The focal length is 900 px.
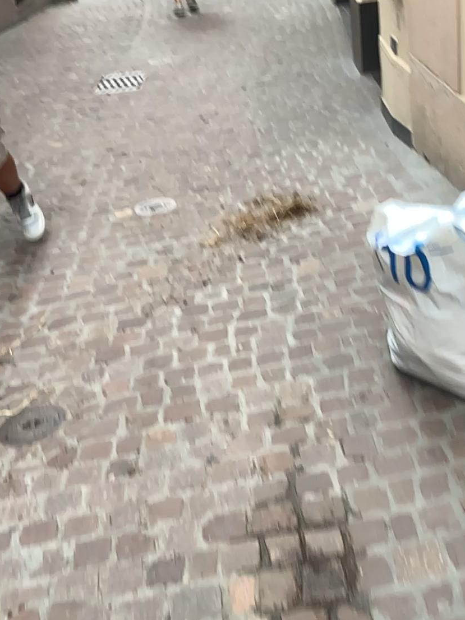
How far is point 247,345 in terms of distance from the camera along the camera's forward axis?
306 cm

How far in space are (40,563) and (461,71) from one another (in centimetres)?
256

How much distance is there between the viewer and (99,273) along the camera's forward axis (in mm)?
3890

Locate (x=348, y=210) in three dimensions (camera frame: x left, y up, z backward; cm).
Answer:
(-52, 45, -402)

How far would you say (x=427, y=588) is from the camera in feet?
6.47

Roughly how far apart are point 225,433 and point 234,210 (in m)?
1.83

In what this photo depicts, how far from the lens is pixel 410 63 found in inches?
154

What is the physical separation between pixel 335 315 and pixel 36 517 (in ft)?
4.03

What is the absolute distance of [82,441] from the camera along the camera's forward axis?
2726 millimetres

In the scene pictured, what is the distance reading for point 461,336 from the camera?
2.25m

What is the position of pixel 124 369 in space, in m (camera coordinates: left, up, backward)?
(0.36, -0.20, -3.07)

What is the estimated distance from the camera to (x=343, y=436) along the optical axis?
250 centimetres

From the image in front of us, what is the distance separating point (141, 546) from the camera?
226 centimetres

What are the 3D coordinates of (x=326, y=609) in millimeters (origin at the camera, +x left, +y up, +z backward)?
(-204, -643, -1971)

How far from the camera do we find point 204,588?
6.87 feet
